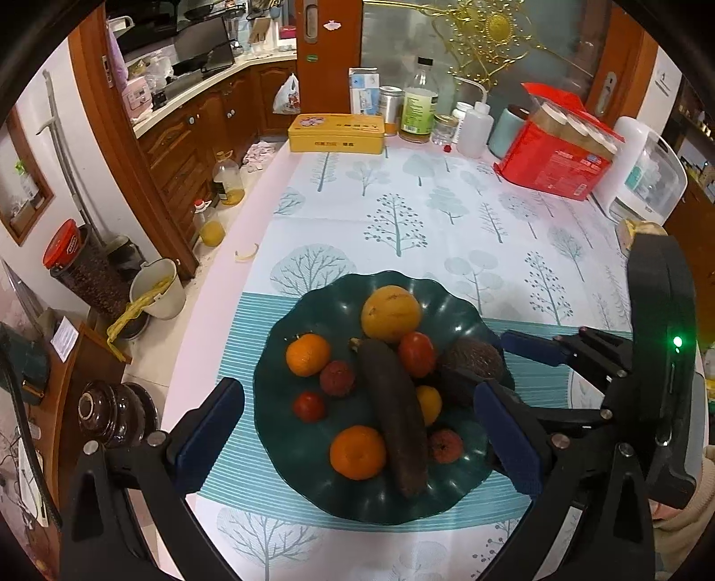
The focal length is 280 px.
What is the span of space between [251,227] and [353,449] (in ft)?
1.009

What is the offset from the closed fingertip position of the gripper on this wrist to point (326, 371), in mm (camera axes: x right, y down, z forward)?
(-24, 23, 94)

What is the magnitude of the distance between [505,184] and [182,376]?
61.1 cm

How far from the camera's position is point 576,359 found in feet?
0.447

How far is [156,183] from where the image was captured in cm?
79.8

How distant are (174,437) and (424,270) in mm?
305

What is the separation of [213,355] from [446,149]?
561 mm

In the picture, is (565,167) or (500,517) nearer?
(500,517)

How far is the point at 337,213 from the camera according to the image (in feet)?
1.215

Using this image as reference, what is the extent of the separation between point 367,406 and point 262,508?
0.453ft

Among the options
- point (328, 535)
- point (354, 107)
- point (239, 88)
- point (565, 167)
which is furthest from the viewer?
point (239, 88)

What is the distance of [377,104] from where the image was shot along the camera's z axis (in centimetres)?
47.5

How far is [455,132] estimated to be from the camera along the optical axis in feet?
1.597

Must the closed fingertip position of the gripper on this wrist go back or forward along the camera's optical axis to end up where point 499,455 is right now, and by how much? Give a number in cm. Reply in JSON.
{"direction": "back", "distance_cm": 5.1}

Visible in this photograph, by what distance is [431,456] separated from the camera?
19.8 centimetres

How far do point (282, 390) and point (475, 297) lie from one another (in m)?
0.237

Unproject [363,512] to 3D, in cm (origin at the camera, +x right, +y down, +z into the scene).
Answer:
(0.6, 16.4, 17.0)

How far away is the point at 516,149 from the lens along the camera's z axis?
1.298 feet

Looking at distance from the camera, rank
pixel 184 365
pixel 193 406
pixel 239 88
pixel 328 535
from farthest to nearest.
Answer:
pixel 239 88 → pixel 184 365 → pixel 193 406 → pixel 328 535

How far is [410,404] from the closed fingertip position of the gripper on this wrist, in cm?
8.0

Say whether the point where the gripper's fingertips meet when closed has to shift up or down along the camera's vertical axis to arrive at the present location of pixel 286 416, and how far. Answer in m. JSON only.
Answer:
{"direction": "down", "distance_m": 0.062}

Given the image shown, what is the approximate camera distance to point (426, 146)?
505 millimetres

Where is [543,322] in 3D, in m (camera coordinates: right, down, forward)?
(0.241, 0.026, 0.293)

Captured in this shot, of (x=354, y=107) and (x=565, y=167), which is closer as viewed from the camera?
(x=565, y=167)

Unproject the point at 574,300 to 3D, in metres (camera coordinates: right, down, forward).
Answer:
(0.327, -0.004, 0.315)

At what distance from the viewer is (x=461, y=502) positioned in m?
0.191
